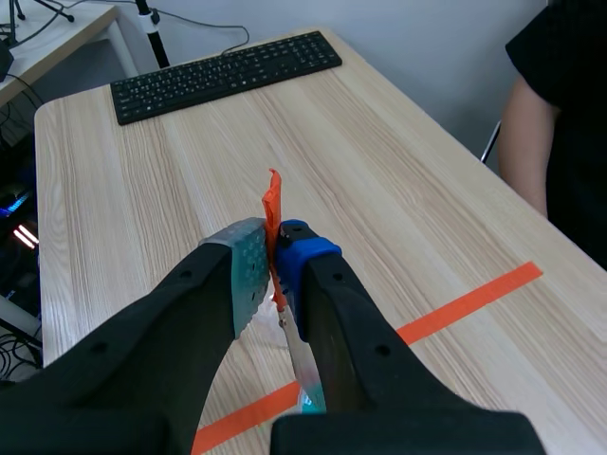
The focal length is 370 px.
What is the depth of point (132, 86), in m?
0.679
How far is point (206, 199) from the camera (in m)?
0.528
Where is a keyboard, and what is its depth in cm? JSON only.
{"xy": [223, 71], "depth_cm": 69.9}
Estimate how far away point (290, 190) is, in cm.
53.1
